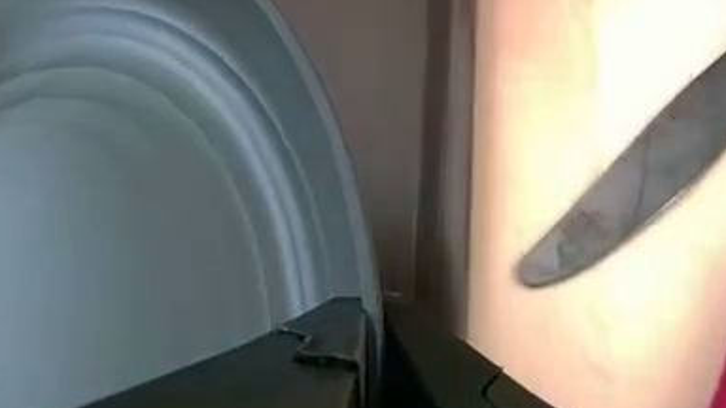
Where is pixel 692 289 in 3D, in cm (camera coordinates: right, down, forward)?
(9.5, 2.5, 18.8)

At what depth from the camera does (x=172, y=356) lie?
0.465 feet

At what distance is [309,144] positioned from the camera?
5.06 inches

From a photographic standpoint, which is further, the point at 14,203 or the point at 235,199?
the point at 14,203

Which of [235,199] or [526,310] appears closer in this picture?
[235,199]

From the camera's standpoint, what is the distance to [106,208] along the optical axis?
162 millimetres

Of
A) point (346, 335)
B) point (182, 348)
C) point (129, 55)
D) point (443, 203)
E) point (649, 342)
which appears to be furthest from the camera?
point (443, 203)

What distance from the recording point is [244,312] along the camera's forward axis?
14.0cm

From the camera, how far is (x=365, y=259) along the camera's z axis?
10.5cm

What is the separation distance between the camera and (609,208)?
0.205 meters

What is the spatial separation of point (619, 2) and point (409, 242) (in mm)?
113

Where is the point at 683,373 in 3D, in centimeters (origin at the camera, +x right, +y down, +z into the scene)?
(8.9, 4.8, 18.1)

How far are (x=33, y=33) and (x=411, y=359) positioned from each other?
0.162 meters

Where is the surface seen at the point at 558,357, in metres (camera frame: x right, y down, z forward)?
(0.059, 0.047, 0.192)

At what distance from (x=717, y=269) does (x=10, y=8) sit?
224mm

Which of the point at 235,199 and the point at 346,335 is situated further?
the point at 235,199

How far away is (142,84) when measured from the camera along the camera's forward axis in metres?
0.163

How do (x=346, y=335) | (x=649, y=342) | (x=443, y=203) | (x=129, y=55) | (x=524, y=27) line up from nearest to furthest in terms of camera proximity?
1. (x=346, y=335)
2. (x=129, y=55)
3. (x=649, y=342)
4. (x=443, y=203)
5. (x=524, y=27)

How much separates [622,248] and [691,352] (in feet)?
0.114

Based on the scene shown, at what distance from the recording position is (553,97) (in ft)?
0.741

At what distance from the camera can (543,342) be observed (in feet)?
0.641

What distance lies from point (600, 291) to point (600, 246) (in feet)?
0.047

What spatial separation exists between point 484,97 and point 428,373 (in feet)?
0.567
